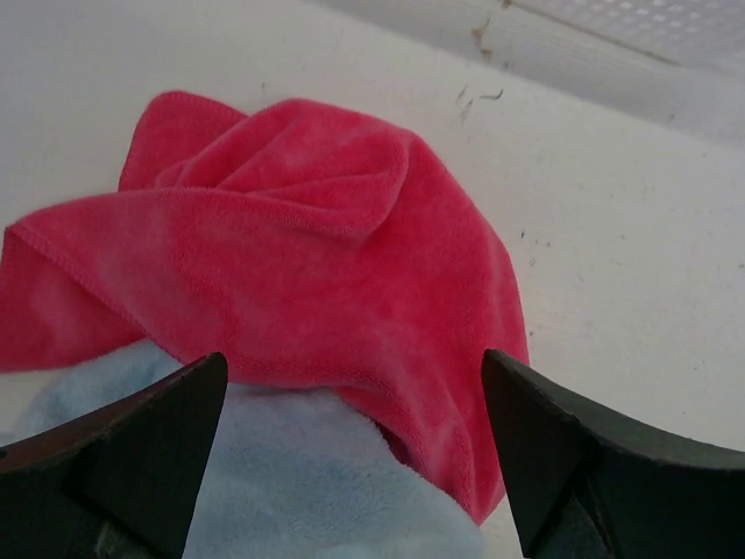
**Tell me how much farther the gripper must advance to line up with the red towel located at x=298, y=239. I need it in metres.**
0.080 meters

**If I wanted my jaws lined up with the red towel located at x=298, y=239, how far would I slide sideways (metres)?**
Left by 0.030 meters

